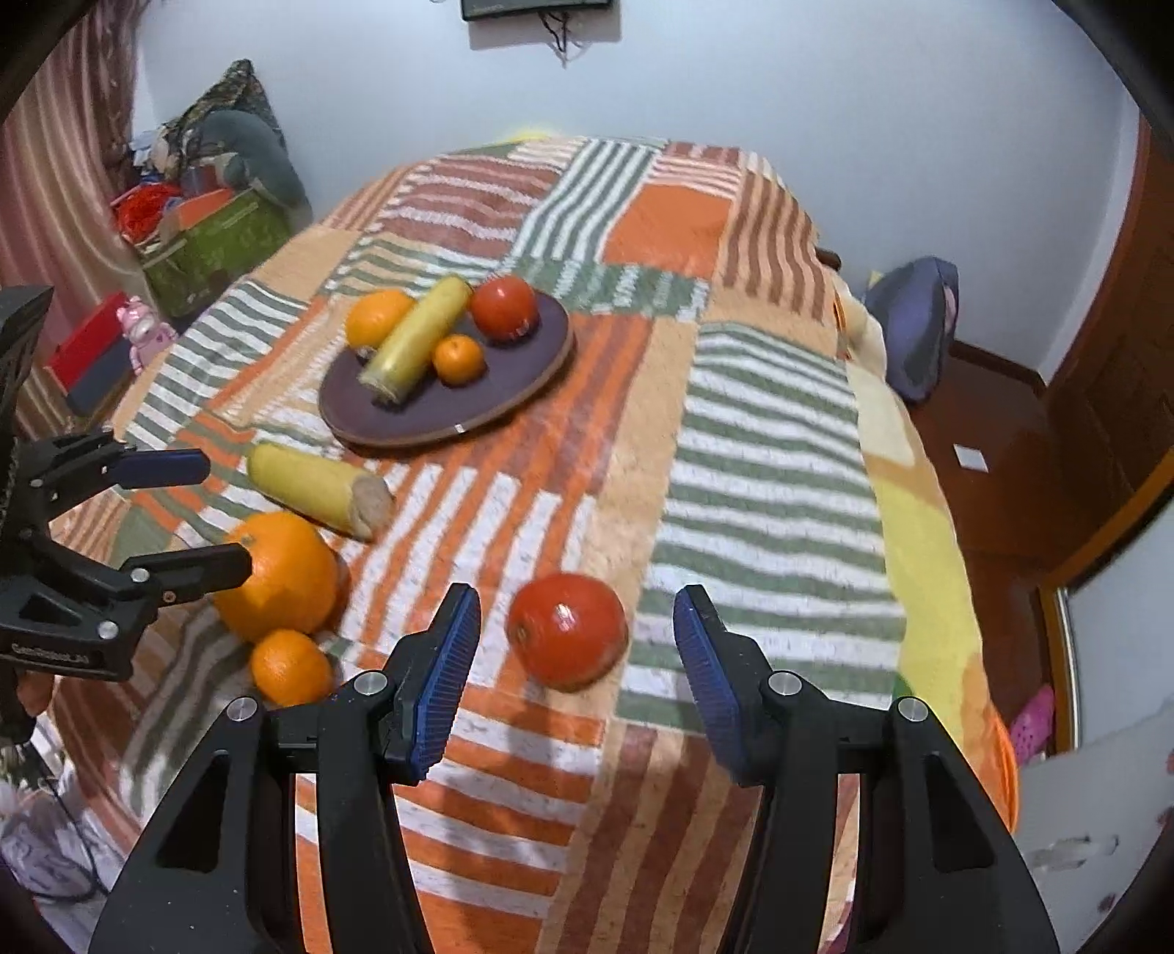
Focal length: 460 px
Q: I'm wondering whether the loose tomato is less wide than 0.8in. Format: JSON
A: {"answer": false}
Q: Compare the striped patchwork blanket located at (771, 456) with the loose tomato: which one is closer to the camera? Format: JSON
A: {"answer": "loose tomato"}
